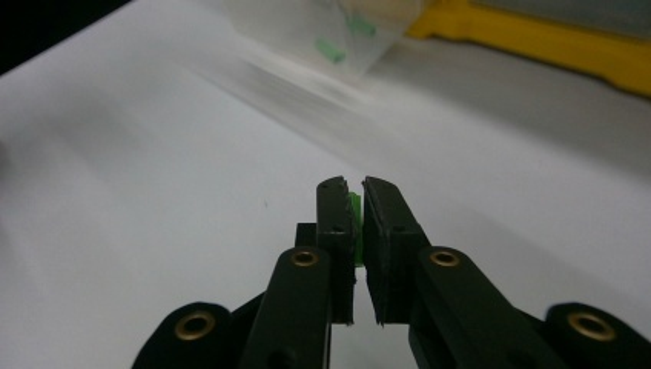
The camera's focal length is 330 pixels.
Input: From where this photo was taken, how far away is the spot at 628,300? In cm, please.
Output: Roughly 12.6cm.
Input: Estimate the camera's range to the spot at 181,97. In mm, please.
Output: That's 254mm.
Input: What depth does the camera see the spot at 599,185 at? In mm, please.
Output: I'd estimate 153mm.
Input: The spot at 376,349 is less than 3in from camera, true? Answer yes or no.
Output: no
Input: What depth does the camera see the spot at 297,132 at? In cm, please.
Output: Its depth is about 20.9cm.
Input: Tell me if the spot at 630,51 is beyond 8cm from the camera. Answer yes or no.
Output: yes
